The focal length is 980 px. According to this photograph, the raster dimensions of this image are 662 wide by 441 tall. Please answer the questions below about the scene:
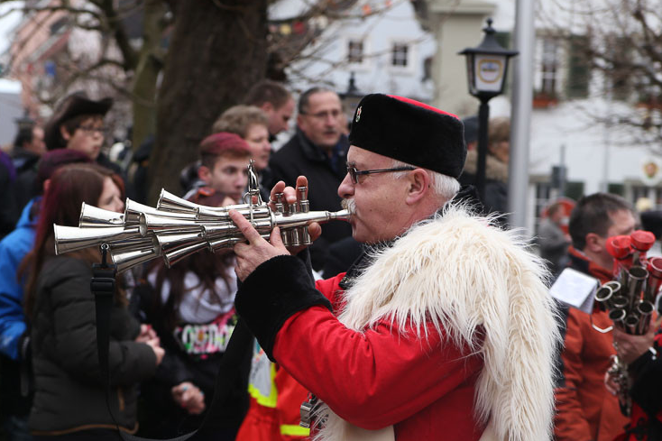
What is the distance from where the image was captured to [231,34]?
24.0ft

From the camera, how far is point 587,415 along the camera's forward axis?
5.23m

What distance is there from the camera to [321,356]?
2.53 meters

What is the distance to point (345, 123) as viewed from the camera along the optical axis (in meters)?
6.43

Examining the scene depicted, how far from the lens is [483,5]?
85.3 feet

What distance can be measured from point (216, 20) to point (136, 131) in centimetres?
489

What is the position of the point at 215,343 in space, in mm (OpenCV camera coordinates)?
(-600, 635, 5040)

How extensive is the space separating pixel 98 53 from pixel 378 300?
992 inches

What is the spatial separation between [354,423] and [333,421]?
17 centimetres

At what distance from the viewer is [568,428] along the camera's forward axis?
5026mm

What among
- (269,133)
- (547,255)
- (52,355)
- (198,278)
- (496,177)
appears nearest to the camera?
(52,355)

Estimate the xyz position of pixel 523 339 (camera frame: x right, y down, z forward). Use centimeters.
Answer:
(52, 32, 266)

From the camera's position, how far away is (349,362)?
2515mm

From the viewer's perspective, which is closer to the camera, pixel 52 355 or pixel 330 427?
pixel 330 427

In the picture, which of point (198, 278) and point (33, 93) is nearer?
point (198, 278)

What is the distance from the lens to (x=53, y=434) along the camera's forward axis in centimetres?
419

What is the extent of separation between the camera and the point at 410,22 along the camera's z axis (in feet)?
123

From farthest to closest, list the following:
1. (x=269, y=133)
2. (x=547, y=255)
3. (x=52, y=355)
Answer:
1. (x=547, y=255)
2. (x=269, y=133)
3. (x=52, y=355)

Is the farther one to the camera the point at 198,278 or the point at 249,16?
the point at 249,16

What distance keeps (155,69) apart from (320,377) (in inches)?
402

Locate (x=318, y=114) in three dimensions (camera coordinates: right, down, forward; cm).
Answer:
(-8, -67, 622)

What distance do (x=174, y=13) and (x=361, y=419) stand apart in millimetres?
6180

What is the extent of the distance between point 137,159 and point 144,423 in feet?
10.8
